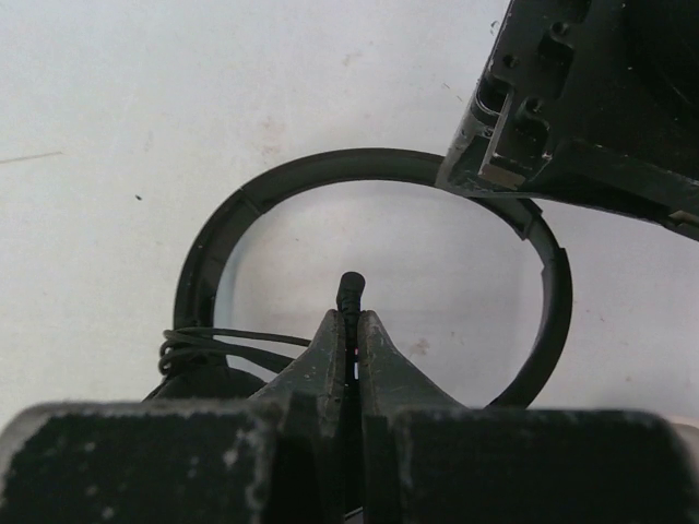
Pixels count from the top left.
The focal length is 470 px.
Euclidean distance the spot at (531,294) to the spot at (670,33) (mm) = 245
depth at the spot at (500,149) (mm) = 97
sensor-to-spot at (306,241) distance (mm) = 253
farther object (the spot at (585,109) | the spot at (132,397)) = spot at (132,397)
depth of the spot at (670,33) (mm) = 85
